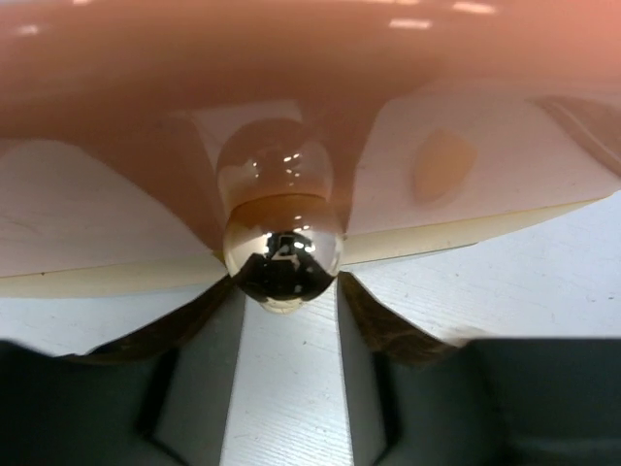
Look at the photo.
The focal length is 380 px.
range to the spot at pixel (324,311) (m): 0.28
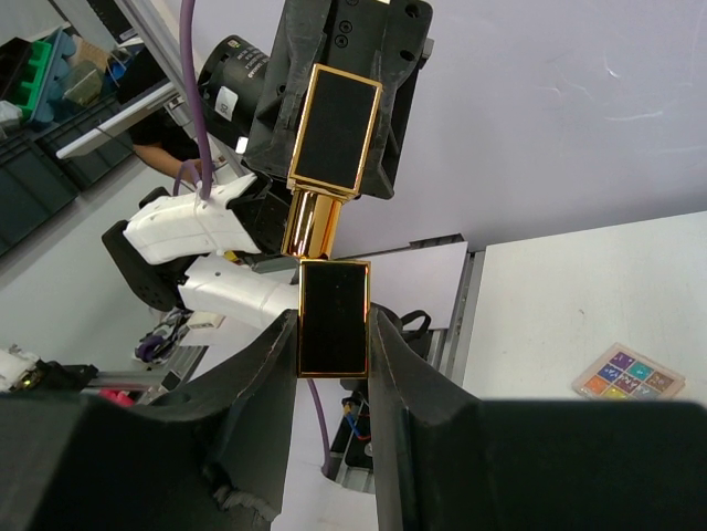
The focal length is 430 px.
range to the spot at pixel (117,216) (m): 2.28
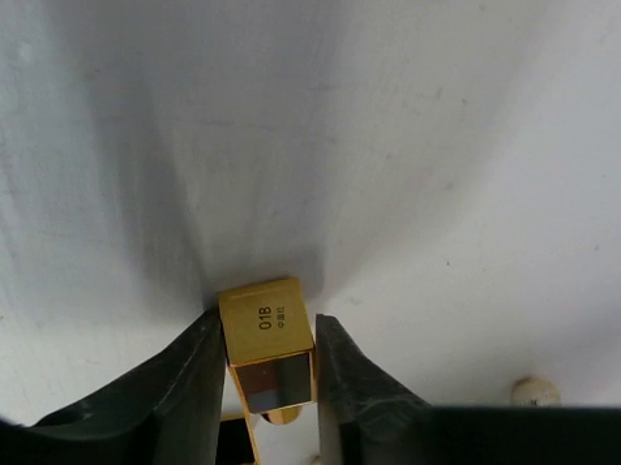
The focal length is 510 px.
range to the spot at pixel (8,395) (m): 0.14
